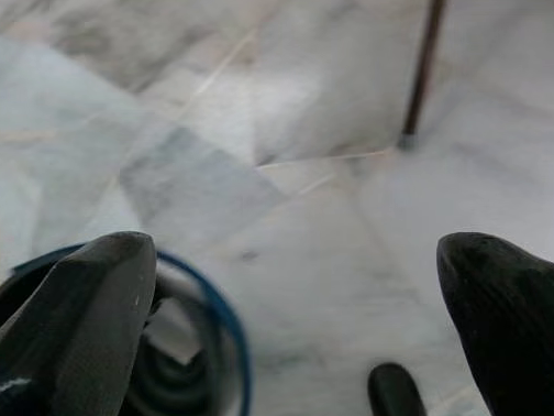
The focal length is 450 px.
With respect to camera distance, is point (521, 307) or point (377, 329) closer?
point (521, 307)

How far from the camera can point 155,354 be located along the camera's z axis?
2.329 feet

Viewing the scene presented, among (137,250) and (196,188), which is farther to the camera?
(196,188)

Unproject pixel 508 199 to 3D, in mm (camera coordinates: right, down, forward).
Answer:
(344, -12, 669)

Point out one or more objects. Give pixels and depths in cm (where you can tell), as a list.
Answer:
- dark rubbish bin [196,361]
- marble floor [327,171]: 72.4 cm

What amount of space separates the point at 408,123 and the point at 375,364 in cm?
36.5

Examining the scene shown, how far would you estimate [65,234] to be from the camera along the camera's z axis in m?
0.798

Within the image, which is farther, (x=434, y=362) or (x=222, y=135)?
(x=222, y=135)

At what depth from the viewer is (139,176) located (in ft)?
2.575

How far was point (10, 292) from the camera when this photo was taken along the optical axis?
513 millimetres

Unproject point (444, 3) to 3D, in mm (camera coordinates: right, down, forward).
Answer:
(241, -294, 649)

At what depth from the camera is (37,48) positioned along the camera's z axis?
2.822 feet

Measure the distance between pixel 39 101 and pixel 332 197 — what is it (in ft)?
1.953

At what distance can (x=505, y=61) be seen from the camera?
753 mm

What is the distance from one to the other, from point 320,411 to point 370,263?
233 millimetres

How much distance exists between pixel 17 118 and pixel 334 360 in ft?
2.425

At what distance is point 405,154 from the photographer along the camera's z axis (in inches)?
27.88

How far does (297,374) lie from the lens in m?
0.673
